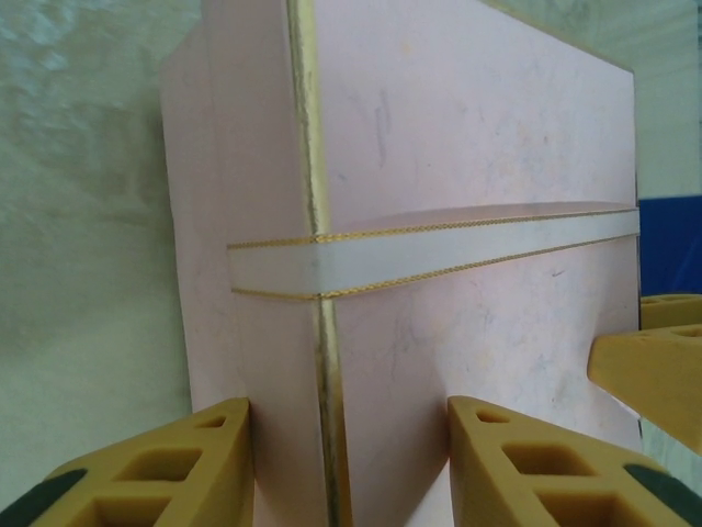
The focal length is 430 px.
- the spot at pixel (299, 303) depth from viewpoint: 7cm
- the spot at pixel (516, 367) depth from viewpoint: 11cm
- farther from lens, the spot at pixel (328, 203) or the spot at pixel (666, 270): the spot at pixel (666, 270)
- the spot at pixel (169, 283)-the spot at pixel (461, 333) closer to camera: the spot at pixel (461, 333)
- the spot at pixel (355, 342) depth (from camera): 7cm
